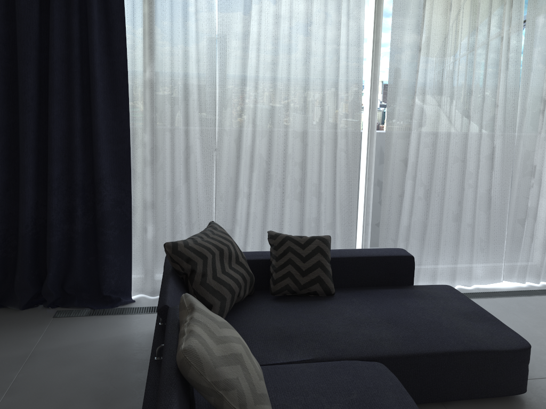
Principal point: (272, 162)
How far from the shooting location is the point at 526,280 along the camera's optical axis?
159 inches

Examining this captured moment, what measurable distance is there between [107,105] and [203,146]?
2.37 feet

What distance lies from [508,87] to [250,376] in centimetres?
318

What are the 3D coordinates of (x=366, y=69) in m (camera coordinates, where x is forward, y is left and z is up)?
(3.68, -0.73, 0.73)

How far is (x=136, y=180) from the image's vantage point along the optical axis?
339cm

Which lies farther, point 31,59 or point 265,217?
point 265,217

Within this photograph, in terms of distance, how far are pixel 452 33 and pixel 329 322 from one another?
2420mm

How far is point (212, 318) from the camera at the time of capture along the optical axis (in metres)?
1.76

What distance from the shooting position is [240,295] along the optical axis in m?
2.61

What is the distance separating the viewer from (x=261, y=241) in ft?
11.8

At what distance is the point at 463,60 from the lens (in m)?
3.66

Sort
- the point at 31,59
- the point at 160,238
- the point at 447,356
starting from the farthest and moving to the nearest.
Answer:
the point at 160,238 → the point at 31,59 → the point at 447,356

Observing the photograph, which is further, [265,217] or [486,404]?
[265,217]

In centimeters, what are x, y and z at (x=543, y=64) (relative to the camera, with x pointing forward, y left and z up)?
(374, -215, 78)

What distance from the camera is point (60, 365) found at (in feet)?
8.56

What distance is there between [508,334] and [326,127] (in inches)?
72.0

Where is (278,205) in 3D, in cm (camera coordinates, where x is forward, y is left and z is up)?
(360, -4, -33)

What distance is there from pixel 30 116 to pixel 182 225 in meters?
1.27

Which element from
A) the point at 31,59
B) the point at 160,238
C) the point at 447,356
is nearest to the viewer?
the point at 447,356

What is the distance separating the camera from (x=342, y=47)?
3.54 m

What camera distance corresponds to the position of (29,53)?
3061mm

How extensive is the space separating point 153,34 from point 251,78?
0.75 m
